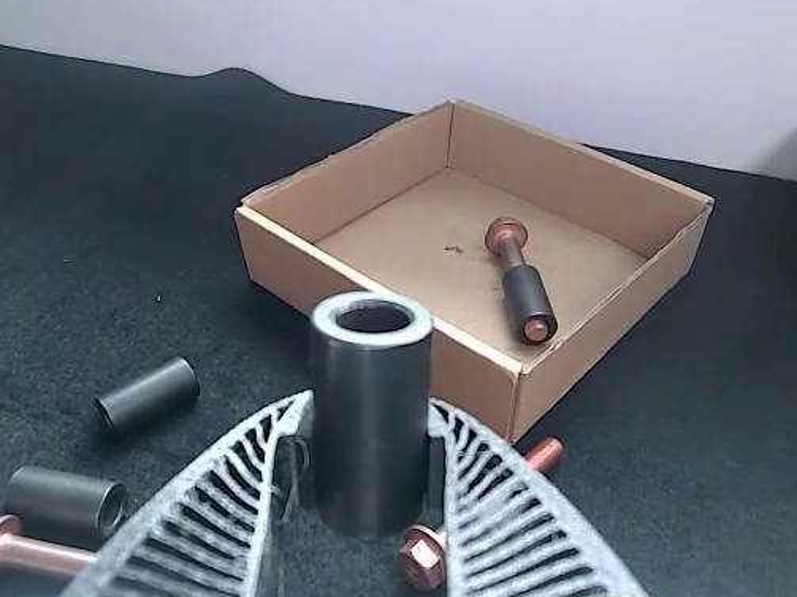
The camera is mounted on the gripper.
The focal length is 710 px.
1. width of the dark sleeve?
Around 0.019 meters.
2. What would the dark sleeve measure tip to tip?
Around 0.042 meters.
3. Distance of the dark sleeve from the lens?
Around 0.111 meters.
